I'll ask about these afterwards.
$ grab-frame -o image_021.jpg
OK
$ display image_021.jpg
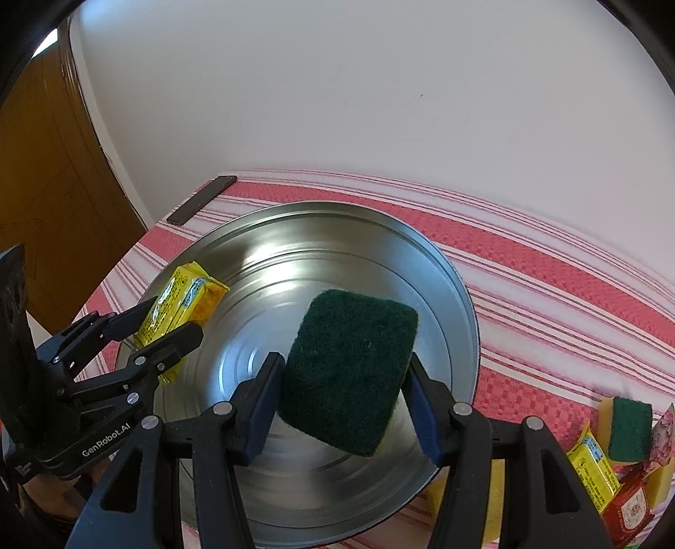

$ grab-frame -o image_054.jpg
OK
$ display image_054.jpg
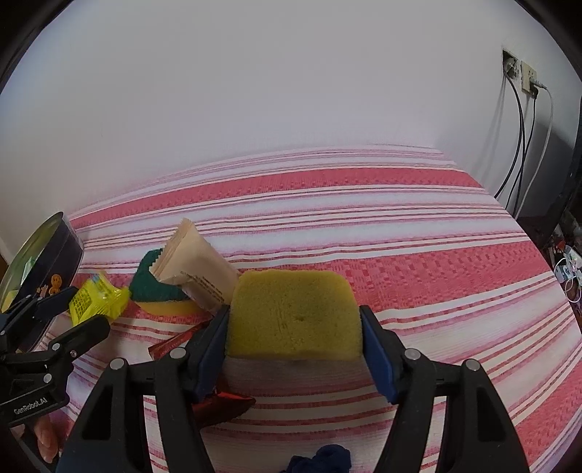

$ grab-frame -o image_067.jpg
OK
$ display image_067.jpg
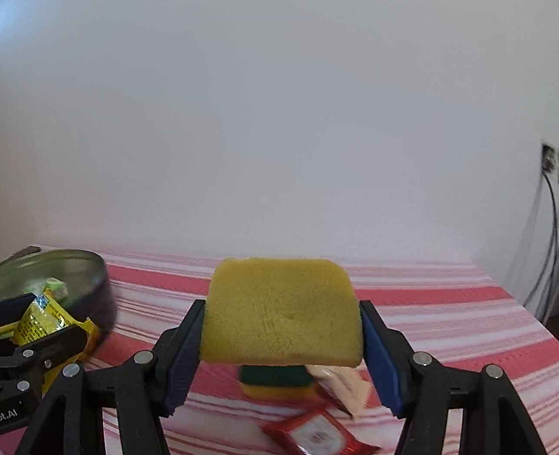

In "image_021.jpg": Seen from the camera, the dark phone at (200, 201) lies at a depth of 0.424 m.
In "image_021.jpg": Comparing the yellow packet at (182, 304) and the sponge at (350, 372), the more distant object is the yellow packet.
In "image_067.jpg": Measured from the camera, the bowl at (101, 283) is 0.263 m away.
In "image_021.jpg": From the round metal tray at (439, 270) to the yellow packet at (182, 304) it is 0.172 m.
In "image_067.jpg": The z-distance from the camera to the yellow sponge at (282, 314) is 0.109 m.
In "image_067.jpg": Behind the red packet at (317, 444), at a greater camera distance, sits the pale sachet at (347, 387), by 0.056 m.
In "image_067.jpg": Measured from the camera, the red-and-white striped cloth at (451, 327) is 0.285 m away.
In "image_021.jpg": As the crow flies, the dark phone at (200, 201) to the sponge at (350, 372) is 0.462 m.
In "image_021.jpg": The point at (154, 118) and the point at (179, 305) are 0.807 m apart.
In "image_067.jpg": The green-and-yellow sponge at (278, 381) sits 0.199 m from the camera.
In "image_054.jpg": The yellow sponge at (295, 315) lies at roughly 0.108 m from the camera.
